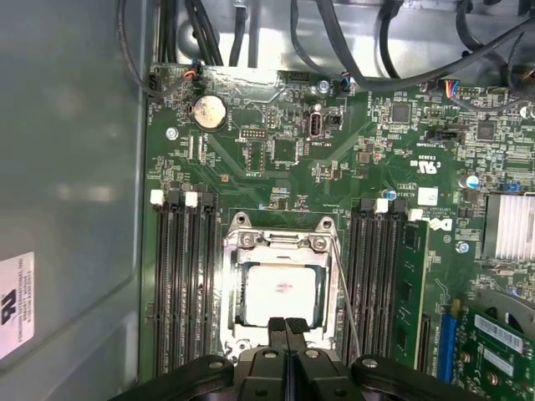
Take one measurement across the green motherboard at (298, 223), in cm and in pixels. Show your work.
True size: about 22.9 cm
Edges: (144, 223), (485, 223)
Size in pixels = 485 - 144 = 341 px
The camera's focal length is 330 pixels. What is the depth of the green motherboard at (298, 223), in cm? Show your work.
Depth = focal length * true size / size in pixels = 330 * 22.9 / 341 = 22.2 cm
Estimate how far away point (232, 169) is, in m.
0.215
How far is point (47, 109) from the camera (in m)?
0.115
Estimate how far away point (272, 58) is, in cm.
22.6
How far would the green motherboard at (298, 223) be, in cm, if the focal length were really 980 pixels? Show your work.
Depth = focal length * true size / size in pixels = 980 * 22.9 / 341 = 65.8 cm
